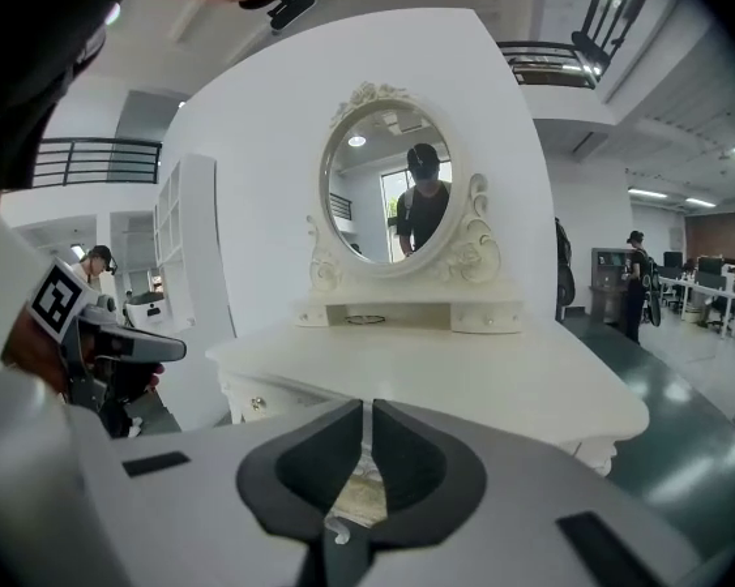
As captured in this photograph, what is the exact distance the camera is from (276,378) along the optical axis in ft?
1.087

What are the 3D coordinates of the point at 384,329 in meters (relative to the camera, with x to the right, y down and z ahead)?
(0.048, 0.101, 0.544)

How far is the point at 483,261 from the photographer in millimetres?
472

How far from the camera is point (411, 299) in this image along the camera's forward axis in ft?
1.715

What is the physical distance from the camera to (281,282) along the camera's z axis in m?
0.824

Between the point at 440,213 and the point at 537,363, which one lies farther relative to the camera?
the point at 440,213

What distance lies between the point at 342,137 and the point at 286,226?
15.76 inches

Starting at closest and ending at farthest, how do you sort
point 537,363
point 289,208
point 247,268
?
point 537,363, point 289,208, point 247,268

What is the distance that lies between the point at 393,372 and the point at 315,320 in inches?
14.78

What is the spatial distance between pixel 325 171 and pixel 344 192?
0.379ft

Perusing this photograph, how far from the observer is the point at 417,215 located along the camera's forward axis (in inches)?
21.54

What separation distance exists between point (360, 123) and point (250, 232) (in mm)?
701

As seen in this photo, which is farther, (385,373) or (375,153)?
(375,153)

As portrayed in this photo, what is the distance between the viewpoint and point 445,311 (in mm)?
492

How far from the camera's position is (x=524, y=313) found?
38.3 centimetres

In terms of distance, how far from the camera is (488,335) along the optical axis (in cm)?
40.6

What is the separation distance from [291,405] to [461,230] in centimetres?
56.6

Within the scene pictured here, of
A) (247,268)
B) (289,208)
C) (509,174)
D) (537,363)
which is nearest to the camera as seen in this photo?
(537,363)

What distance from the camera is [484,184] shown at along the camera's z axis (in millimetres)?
441

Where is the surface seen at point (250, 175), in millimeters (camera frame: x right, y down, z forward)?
(-580, -595, 823)

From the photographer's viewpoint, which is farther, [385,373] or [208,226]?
[208,226]

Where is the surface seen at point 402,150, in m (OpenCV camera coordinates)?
(0.106, -0.437, 0.528)

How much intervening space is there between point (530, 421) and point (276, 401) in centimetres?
41.7
